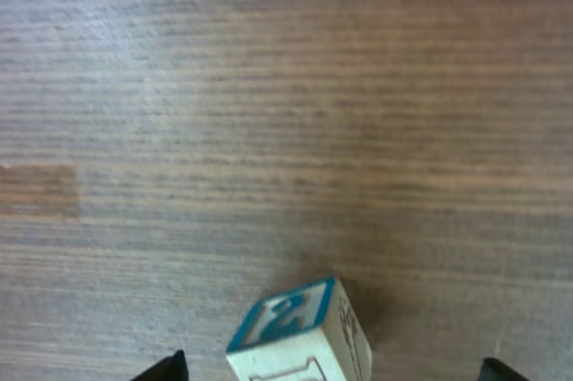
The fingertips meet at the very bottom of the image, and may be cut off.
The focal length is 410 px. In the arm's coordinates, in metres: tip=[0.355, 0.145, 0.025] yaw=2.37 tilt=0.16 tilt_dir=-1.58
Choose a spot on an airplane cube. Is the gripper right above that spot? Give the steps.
Airplane cube: pixel (298, 352)
Where the gripper would land: (333, 366)
Error right in the image ≈ -0.008 m
Error up in the image ≈ 0.003 m
Image right, in the arm's axes = (cos(yaw), sin(yaw)) = (cos(2.37), sin(2.37)) = (-0.717, 0.697)
Image up, in the arm's axes = (-sin(yaw), cos(yaw)) = (-0.697, -0.717)
Move = error right * image right + error up * image up = -0.008 * (-0.717, 0.697) + 0.003 * (-0.697, -0.717) = (0.004, -0.008) m
Target = tip + move = (0.355, 0.145) + (0.004, -0.008) = (0.359, 0.137) m
Distance to move = sqrt(0.004^2 + (-0.008)^2) = 0.009 m
Lined up (within 0.02 m)? 0.009 < 0.02, so yes
